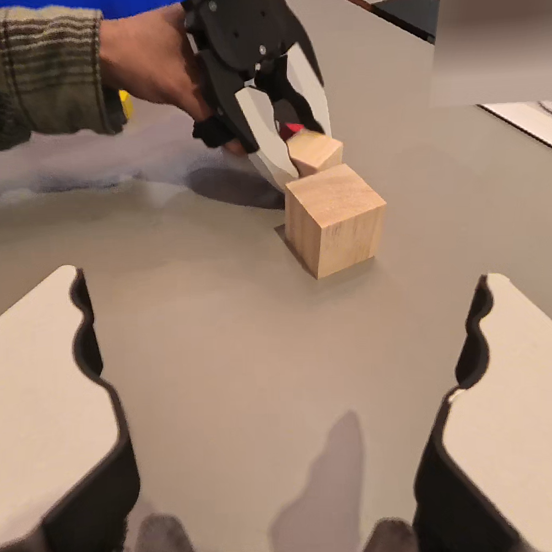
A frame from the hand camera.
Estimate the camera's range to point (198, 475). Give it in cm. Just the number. 23.3
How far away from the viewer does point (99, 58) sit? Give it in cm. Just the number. 30.9
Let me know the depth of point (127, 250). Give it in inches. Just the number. 13.5
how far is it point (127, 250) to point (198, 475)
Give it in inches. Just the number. 7.2
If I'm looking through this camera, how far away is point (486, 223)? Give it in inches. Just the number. 13.9
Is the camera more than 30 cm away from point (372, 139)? Yes.
